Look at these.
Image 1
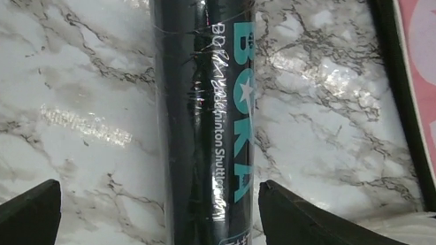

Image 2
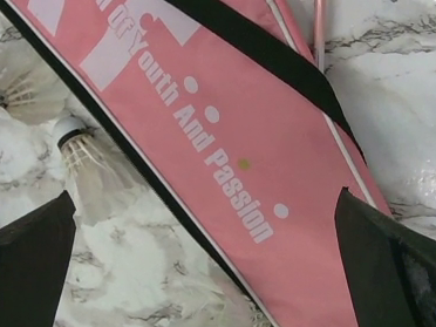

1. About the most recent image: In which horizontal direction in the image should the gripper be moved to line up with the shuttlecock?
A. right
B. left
B
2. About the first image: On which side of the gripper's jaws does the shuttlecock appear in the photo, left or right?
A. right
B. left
A
